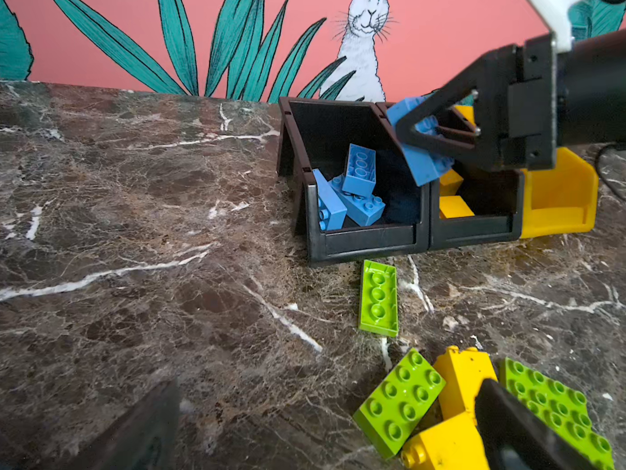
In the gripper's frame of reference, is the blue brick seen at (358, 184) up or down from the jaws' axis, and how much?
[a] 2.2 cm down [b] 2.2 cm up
[a] 2.2 cm down
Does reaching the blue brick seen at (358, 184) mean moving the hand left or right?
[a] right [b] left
[a] right
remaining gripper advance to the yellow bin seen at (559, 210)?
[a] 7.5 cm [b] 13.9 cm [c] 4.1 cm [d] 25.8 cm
[d] 25.8 cm
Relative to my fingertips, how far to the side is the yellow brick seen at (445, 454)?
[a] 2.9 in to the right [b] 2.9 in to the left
[a] 2.9 in to the right
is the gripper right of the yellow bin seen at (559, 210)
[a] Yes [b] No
[b] No
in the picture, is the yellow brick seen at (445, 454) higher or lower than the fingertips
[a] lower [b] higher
[a] lower
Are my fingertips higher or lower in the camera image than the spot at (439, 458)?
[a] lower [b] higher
[b] higher
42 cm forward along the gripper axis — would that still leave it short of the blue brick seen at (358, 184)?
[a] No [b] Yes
[a] No
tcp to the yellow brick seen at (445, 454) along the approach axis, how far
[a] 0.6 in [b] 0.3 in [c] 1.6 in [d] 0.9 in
[c] 1.6 in
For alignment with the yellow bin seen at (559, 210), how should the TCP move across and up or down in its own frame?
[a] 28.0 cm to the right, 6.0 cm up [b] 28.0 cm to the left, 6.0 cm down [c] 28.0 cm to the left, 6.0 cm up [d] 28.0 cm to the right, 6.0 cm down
[d] 28.0 cm to the right, 6.0 cm down
